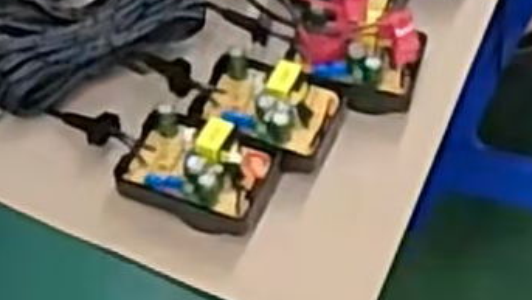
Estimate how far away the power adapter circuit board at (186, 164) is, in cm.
47.7
